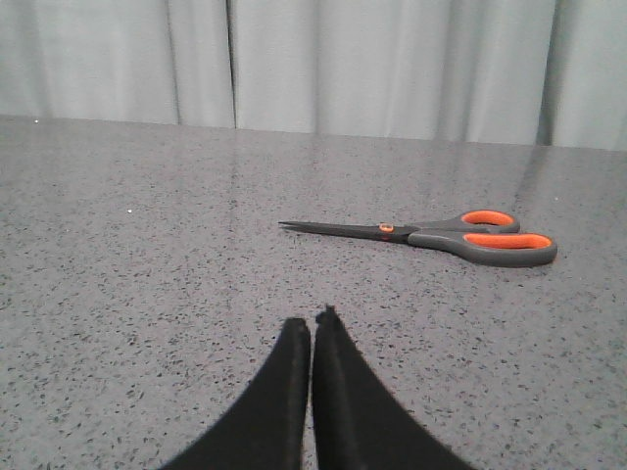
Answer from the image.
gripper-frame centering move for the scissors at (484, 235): 12.7 cm to the right; 6.5 cm down
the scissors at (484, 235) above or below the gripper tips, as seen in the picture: above
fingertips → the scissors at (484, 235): 26.8 cm
